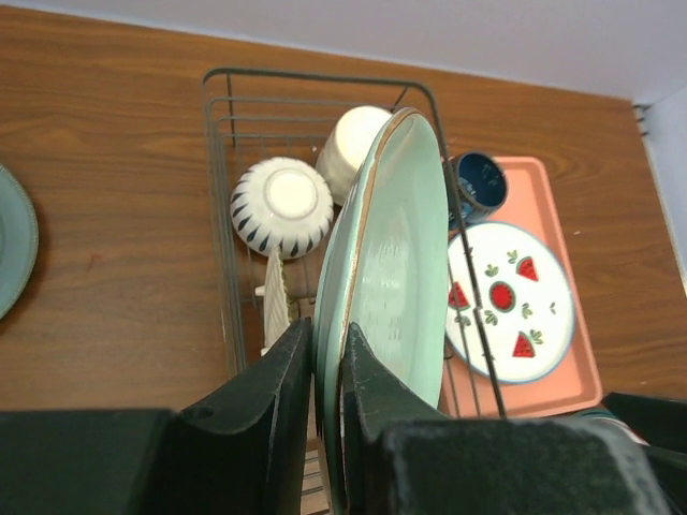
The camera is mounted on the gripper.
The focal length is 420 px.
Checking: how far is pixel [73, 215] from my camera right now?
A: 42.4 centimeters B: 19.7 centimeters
A
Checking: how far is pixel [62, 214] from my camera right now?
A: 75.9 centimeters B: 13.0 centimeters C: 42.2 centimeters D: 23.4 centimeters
C
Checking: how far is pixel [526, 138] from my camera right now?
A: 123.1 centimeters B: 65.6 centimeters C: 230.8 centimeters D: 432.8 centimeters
B
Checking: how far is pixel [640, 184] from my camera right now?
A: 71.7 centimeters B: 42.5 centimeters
A
